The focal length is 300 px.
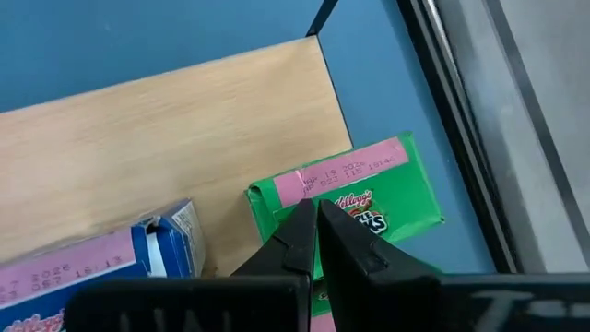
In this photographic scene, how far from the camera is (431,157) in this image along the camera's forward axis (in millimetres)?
300

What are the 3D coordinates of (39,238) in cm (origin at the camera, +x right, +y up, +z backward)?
(-16.9, -4.8, -19.9)

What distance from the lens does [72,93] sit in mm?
241

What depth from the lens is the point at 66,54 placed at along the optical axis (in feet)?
0.80

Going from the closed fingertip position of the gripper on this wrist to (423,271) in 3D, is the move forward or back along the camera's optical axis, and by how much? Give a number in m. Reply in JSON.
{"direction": "back", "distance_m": 0.049}

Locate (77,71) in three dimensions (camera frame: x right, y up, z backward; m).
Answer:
(-0.175, 0.077, -0.243)

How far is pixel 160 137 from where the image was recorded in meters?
0.22

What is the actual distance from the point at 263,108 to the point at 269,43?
0.08 m

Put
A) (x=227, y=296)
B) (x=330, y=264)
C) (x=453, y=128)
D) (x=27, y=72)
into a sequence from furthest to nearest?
(x=453, y=128) > (x=27, y=72) > (x=330, y=264) > (x=227, y=296)

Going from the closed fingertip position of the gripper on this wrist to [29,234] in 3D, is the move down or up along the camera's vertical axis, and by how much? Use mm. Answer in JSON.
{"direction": "down", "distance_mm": 27}

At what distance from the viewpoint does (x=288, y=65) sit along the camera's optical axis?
9.36 inches

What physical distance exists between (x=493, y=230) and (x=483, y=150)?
7.9cm

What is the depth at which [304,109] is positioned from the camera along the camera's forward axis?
0.24 meters

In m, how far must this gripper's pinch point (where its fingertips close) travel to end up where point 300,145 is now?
0.13

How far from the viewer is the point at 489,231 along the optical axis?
30.0 centimetres

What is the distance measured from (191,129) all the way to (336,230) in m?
0.17

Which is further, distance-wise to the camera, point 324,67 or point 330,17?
point 330,17

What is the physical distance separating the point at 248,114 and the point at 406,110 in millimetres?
161

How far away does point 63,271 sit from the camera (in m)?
0.09

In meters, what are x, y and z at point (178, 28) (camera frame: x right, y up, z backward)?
(-0.100, 0.119, -0.260)

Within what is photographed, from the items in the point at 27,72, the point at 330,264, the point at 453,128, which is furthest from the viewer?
the point at 453,128

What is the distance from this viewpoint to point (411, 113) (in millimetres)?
298

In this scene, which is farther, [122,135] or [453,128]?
[453,128]

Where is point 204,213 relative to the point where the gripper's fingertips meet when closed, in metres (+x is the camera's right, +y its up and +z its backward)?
(-0.075, -0.016, -0.109)

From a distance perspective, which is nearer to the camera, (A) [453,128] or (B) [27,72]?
(B) [27,72]

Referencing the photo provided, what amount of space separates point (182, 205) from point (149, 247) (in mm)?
82

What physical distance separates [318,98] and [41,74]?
0.22 m
